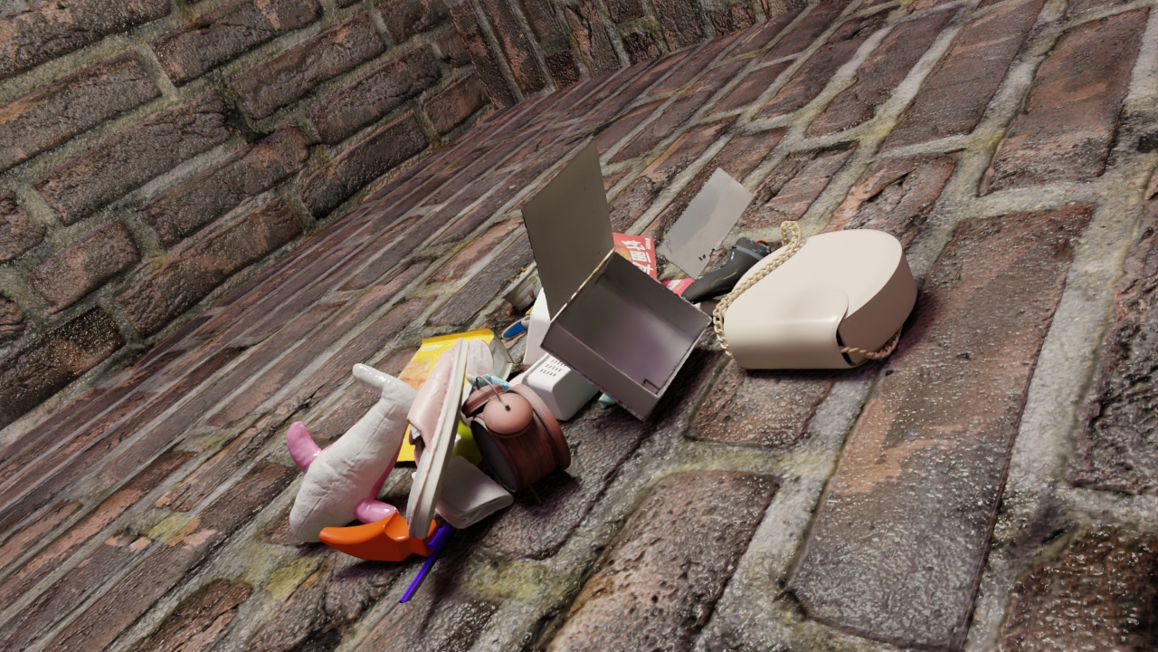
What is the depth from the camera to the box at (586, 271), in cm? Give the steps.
Opposite edges: (531, 199), (662, 400)
Real size parallel to the image plane ≈ 29.1 cm
Apparent size = √((662 - 531)² + (400 - 199)²) = 240 px
Focal length ≈ 830 px
Distance = focal length × real size / apparent size = 830 × 29.1 / 240 = 100.6 cm
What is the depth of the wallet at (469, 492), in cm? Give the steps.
Opposite edges: (451, 458), (510, 505)
Real size parallel to the image plane ≈ 9.1 cm
Apparent size = √((510 - 451)² + (505 - 458)²) = 75 px
Distance = focal length × real size / apparent size = 830 × 9.1 / 75 = 100.7 cm
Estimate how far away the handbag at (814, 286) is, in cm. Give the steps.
Opposite edges: (715, 307), (913, 307)
Real size parallel to the image plane ≈ 23.8 cm
Apparent size = 913 - 715 = 198 px
Distance = focal length × real size / apparent size = 830 × 23.8 / 198 = 99.8 cm
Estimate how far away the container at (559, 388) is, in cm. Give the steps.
Opposite edges: (536, 361), (581, 408)
Real size parallel to the image plane ≈ 8.8 cm
Apparent size = √((581 - 536)² + (408 - 361)²) = 65 px
Distance = focal length × real size / apparent size = 830 × 8.8 / 65 = 112.4 cm
